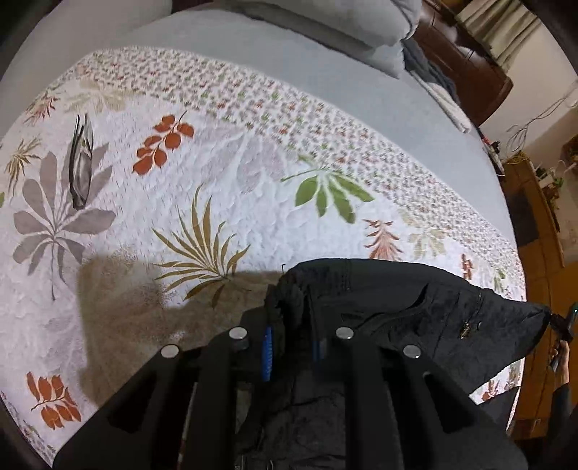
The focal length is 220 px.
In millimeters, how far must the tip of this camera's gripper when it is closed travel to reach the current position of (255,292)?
82

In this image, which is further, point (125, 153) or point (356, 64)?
point (356, 64)

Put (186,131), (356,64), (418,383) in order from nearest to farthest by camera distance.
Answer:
1. (418,383)
2. (186,131)
3. (356,64)

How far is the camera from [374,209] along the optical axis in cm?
31.6

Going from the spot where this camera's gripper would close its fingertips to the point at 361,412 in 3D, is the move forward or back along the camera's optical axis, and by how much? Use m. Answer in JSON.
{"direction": "back", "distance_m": 0.088}

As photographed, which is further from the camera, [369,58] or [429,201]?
[369,58]

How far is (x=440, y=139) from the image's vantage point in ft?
1.822

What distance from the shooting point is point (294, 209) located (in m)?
0.255

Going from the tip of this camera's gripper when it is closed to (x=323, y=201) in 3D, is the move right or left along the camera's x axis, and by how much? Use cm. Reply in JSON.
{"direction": "right", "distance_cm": 4.3}

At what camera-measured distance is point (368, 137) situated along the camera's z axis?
0.379 meters

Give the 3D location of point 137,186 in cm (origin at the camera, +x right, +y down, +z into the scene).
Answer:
(-15.7, -5.3, 18.6)

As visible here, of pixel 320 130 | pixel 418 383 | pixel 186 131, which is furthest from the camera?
pixel 320 130

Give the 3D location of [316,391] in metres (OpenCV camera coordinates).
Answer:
(0.016, 0.092, 0.109)

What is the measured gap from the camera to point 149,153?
202 mm

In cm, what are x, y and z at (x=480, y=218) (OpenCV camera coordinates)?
(58.0, -5.8, 48.7)

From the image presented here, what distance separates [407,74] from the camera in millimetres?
713

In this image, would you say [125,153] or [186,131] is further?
[186,131]

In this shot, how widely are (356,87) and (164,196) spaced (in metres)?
0.513

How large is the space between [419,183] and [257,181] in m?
0.353

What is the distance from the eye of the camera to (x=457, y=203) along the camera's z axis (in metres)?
0.451

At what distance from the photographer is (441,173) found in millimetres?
464

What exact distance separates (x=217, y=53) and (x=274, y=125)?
23.9 cm

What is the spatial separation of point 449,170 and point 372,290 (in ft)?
1.841

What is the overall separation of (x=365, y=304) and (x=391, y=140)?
0.388 metres

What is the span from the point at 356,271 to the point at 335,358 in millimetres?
112

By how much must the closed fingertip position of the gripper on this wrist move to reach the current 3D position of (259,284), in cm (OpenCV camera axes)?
(-2.9, 1.0, 7.8)

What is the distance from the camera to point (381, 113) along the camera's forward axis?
444 millimetres
